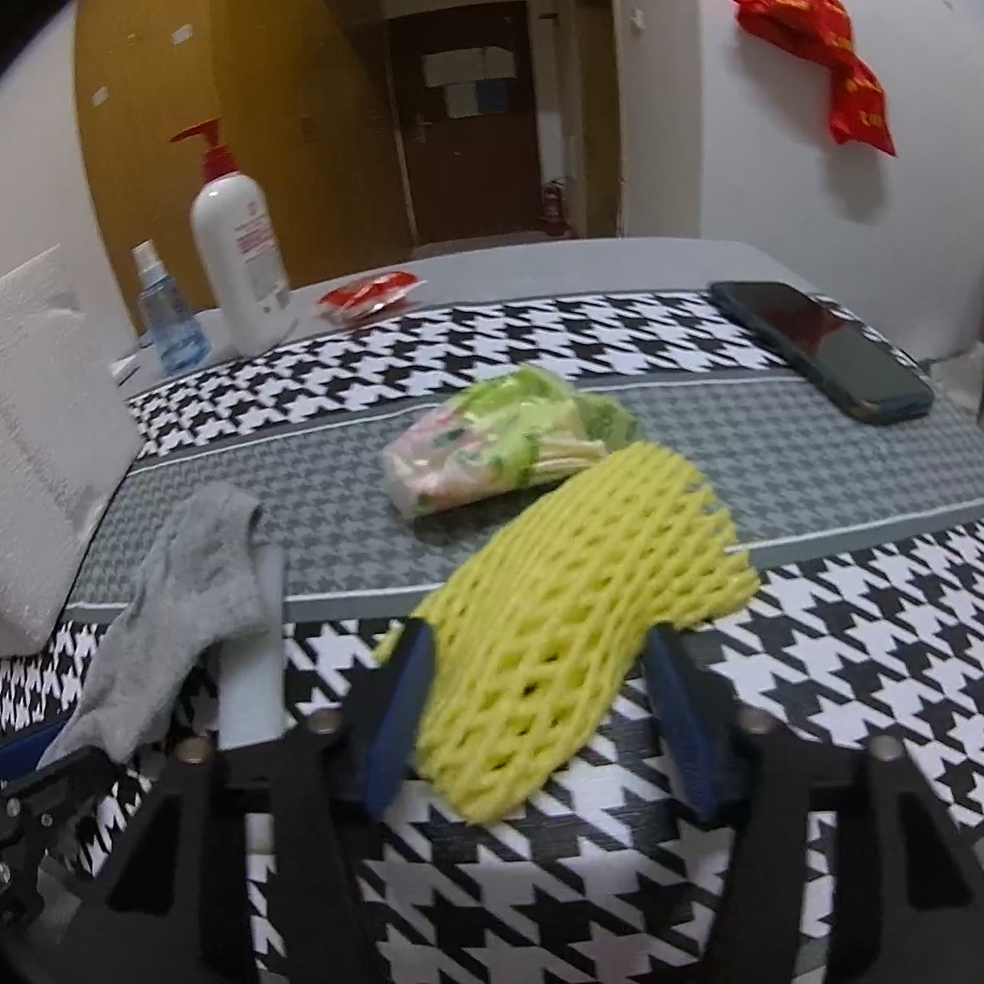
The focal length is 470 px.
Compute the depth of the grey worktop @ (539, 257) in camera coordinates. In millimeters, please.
~382 millimeters
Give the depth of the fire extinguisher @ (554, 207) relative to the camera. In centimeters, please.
~299.9 centimeters
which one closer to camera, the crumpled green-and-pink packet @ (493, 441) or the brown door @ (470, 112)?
the crumpled green-and-pink packet
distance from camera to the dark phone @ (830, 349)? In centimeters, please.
~22.3 centimeters
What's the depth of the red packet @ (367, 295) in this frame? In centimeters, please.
~29.7 centimeters
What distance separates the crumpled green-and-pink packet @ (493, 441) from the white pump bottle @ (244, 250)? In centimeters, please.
~27.2 centimeters
